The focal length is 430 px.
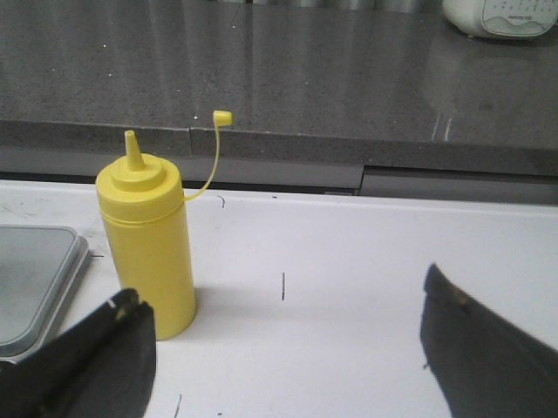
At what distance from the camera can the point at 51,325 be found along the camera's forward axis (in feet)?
1.26

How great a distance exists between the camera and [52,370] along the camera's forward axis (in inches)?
2.97

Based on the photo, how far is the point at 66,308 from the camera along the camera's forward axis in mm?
419

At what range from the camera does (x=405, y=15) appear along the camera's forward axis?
1014mm

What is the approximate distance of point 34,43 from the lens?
741mm

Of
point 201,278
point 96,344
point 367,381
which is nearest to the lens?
point 96,344

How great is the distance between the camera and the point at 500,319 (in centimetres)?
8.9

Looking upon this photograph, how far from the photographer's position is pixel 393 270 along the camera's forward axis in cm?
48.4

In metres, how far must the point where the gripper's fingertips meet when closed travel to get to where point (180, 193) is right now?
0.22

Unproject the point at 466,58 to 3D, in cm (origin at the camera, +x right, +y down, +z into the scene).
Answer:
(34.3, -25.4, 78.4)

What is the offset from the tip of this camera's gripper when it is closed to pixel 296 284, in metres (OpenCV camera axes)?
(0.018, 0.060, 0.344)

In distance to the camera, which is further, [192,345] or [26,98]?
[26,98]

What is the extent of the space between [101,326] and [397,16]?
3.499 ft

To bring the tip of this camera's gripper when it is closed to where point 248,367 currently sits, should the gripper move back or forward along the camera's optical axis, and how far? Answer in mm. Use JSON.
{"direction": "forward", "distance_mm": 264}

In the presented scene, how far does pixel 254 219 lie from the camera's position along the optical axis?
54.3cm

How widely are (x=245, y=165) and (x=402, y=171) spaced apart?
210 millimetres

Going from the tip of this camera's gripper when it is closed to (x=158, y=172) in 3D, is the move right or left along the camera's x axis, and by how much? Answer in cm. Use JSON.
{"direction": "left", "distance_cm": 8.8}

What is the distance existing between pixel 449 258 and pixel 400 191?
0.12m

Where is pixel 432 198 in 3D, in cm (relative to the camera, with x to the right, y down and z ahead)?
(21.7, 0.0, 59.8)

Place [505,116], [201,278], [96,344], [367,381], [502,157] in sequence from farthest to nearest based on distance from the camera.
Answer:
[505,116], [502,157], [201,278], [367,381], [96,344]

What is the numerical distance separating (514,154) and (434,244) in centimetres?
15.1

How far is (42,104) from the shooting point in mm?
562

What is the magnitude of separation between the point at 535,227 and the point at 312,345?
1.152ft

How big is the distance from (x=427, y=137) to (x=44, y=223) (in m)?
0.48

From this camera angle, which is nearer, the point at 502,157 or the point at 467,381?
the point at 467,381

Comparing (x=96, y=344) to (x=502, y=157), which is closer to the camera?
(x=96, y=344)

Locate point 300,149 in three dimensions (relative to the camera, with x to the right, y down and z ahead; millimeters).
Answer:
(30, -63, 541)
